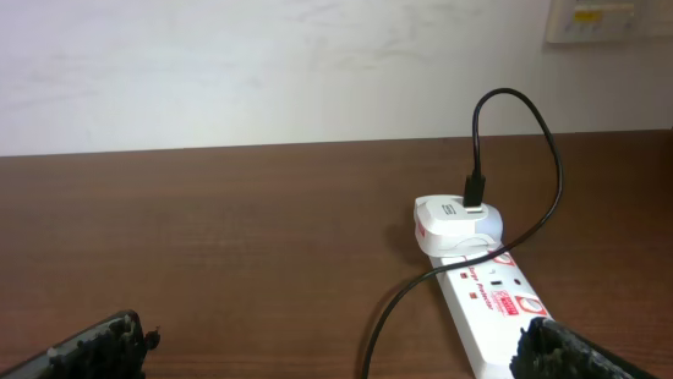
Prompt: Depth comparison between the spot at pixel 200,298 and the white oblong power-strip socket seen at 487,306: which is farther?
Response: The spot at pixel 200,298.

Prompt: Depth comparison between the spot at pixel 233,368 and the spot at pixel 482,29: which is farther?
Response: The spot at pixel 482,29.

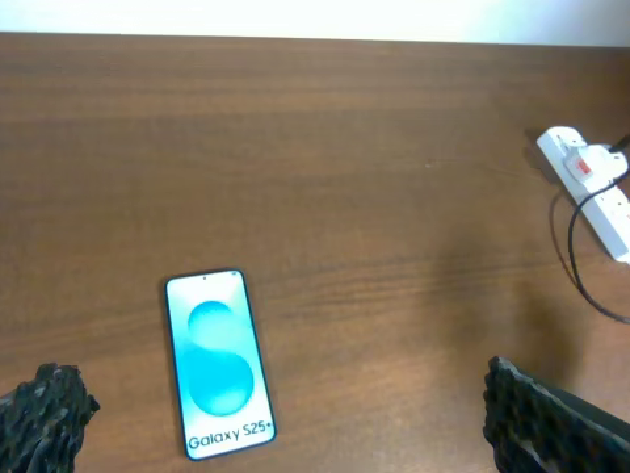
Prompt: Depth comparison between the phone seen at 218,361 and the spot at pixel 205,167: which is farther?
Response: The spot at pixel 205,167.

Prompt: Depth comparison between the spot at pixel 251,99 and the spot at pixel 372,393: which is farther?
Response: The spot at pixel 251,99.

